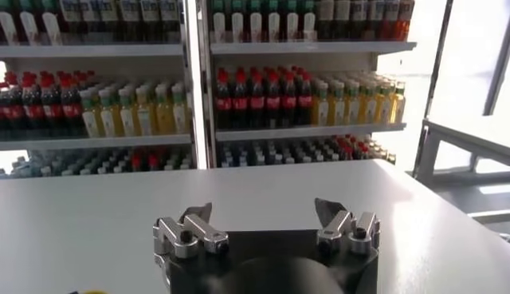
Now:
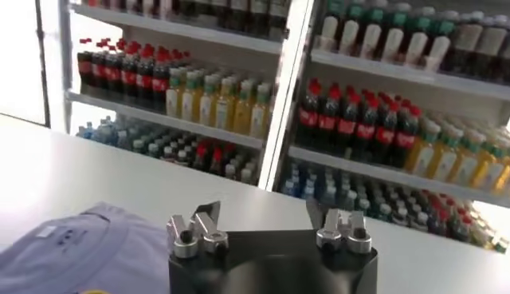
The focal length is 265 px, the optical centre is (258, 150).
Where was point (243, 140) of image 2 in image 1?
[172, 139]
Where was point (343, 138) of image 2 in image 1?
[257, 113]
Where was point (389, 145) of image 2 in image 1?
[294, 108]
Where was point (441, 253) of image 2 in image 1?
[332, 170]
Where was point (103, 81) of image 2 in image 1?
[3, 122]
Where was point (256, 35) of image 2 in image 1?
[156, 41]
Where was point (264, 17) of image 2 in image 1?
[159, 23]
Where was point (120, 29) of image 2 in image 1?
[3, 63]
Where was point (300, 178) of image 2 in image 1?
[233, 157]
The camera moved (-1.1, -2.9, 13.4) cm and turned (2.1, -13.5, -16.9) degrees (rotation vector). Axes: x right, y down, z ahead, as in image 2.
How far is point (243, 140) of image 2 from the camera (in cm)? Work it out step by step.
Match in image 1: (172, 139)
Lens distortion: small
Without the rotation = (172, 139) rotated by (-2.1, 13.5, 16.9) degrees = (242, 134)
Shift in y = 134 - 140 = -6 px, too small to triangulate
Depth ≈ 104.3 cm
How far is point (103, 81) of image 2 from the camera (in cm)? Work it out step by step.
Match in image 1: (3, 122)
Lens distortion: small
Without the rotation = (3, 122) rotated by (-2.1, 13.5, 16.9) degrees = (117, 83)
Shift in x = 117 - 103 = 14 px
Pixels from centre = 117 - 258 = -141 px
Depth = (focal length · move right - pixels from centre · move ahead) / shift = (265 · (-1.1) - (-141) · 13.4) / 14 = (-291.5 - (-1889.4)) / 14 = 1597.9 / 14 = 114.1 cm
